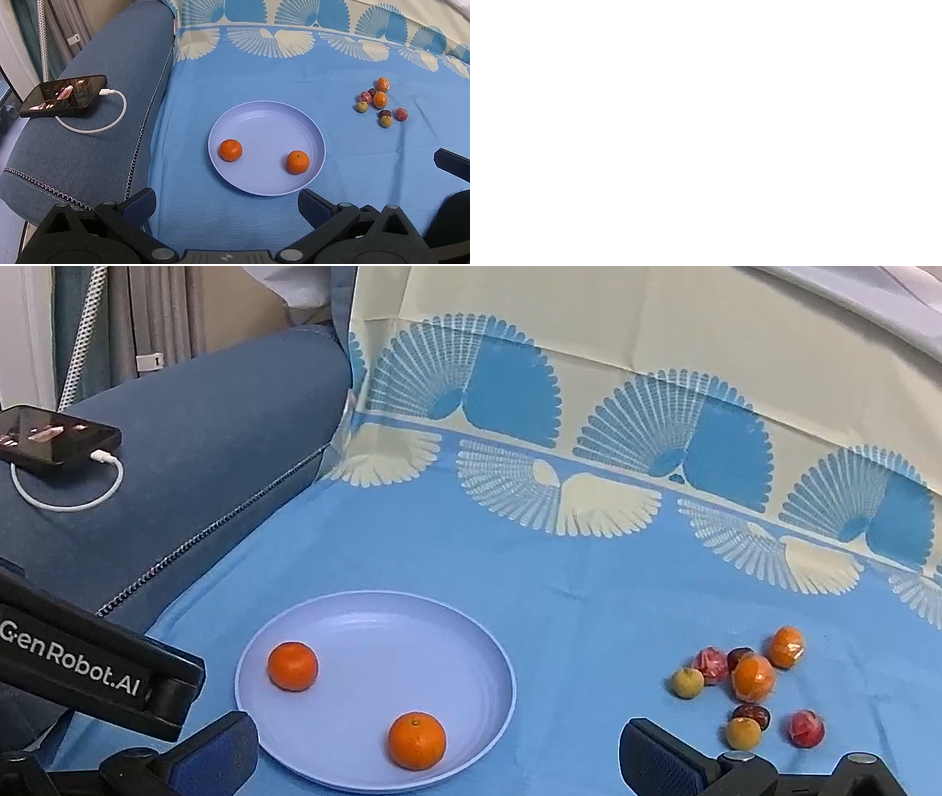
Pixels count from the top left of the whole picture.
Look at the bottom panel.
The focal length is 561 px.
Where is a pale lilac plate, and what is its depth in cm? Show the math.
Position in the image: (488, 656)
Endpoints: (233, 692), (516, 692)
Size in pixels = 516 - 233 = 283 px
Actual size ≈ 19.9 cm
Distance = focal length * actual size / size in pixels = 561 * 19.9 / 283 = 39.4 cm
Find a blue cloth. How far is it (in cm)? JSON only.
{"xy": [592, 566], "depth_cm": 57.5}
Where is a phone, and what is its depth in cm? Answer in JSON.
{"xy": [45, 435], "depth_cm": 35.8}
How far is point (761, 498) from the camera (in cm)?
66.7
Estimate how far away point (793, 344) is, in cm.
57.6
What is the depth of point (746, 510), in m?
0.677
